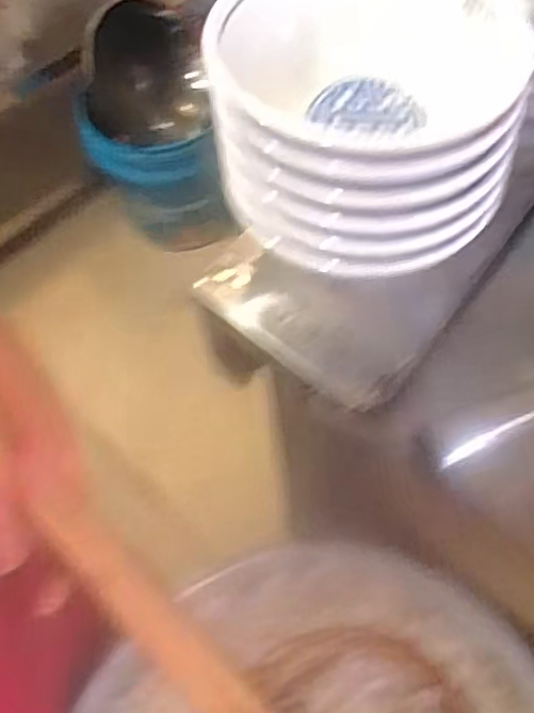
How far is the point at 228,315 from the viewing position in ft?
1.773

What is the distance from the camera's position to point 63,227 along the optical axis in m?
1.529

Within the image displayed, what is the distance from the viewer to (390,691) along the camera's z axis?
500 mm

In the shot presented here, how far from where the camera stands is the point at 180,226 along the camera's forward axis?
1509 mm

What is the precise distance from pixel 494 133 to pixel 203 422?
1.094 m

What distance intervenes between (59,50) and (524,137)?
0.985 meters

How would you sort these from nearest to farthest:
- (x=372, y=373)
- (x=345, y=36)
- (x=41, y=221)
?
(x=345, y=36), (x=372, y=373), (x=41, y=221)

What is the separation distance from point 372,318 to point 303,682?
0.231 m

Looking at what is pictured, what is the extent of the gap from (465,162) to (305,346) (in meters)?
0.206

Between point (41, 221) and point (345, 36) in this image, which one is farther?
point (41, 221)

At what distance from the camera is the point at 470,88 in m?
0.442

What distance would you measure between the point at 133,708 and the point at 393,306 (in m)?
0.416

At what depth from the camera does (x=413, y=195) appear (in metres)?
0.373

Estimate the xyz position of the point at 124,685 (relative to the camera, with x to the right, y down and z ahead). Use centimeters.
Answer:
(-11.3, 25.7, 71.0)

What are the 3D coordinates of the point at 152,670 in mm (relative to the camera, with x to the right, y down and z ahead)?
(-90, 249, 713)

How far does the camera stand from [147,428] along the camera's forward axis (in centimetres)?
140.4

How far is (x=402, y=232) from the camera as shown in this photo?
0.398 m

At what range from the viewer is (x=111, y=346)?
56.81 inches

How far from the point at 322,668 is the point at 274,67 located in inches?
15.37

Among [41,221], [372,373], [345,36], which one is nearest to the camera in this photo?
[345,36]

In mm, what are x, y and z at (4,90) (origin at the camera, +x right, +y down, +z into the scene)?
(-486, -500, 1256)
